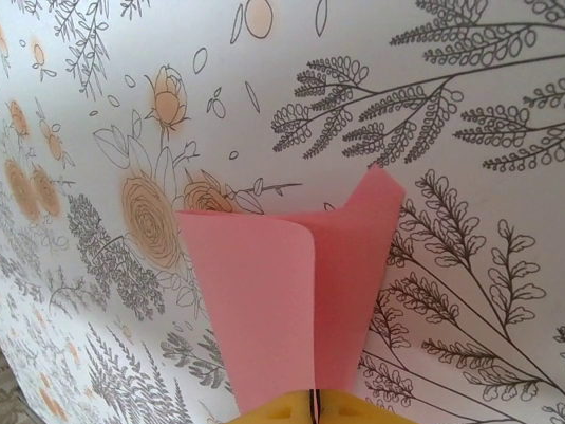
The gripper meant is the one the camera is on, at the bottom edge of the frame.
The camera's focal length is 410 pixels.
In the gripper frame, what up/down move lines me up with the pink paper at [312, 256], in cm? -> up 3.0 centimeters
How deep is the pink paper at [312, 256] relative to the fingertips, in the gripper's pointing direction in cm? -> 1.7 centimeters
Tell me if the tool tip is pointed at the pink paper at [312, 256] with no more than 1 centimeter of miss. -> nope
